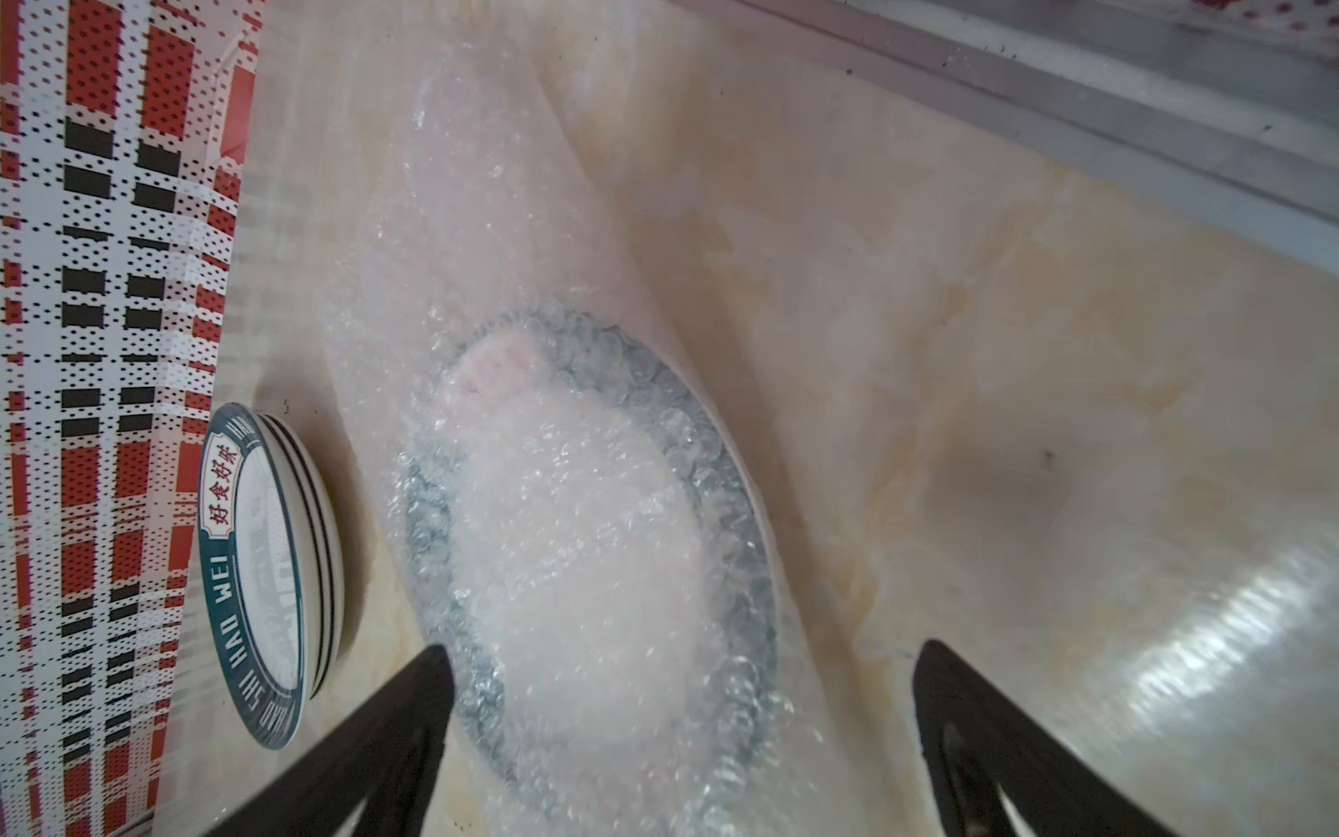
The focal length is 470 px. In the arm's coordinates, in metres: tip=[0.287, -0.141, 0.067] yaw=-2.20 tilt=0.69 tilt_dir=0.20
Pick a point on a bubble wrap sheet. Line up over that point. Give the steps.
Bubble wrap sheet: at (579, 533)
Going straight down, the gripper lands at: (760, 597)
Offset right in the picture ≈ -0.064 m
Offset up in the picture ≈ 0.009 m
Picture right, in the arm's axes = (cos(yaw), sin(yaw)) = (cos(-2.20), sin(-2.20)) = (-0.589, -0.808)
Picture up, in the arm's axes = (-sin(yaw), cos(yaw)) = (0.808, -0.589)
Move = offset right × picture right + offset up × picture up = -0.064 × (-0.589, -0.808) + 0.009 × (0.808, -0.589) = (0.045, 0.046) m
Target = tip + move = (0.287, -0.141) + (0.045, 0.046) = (0.332, -0.095) m
Length of the move = √(0.045² + 0.046²) = 0.064 m
Lined up before moving (within 0.02 m)? 0.064 ≥ 0.02, so no
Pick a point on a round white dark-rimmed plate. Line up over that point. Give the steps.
Round white dark-rimmed plate: at (272, 568)
Going straight down, the gripper lands at: (760, 597)
Offset right in the picture ≈ -0.362 m
Offset up in the picture ≈ -0.060 m (measured parallel to the ground, though from here the point appears above the landing spot)
Picture right, in the arm's axes = (cos(yaw), sin(yaw)) = (cos(-2.20), sin(-2.20)) = (-0.589, -0.808)
Picture up, in the arm's axes = (-sin(yaw), cos(yaw)) = (0.808, -0.589)
Move = offset right × picture right + offset up × picture up = -0.362 × (-0.589, -0.808) + (-0.060) × (0.808, -0.589) = (0.165, 0.328) m
Target = tip + move = (0.287, -0.141) + (0.165, 0.328) = (0.452, 0.187) m
Length of the move = √(0.165² + 0.328²) = 0.367 m
Lined up before moving (within 0.02 m)? 0.367 ≥ 0.02, so no
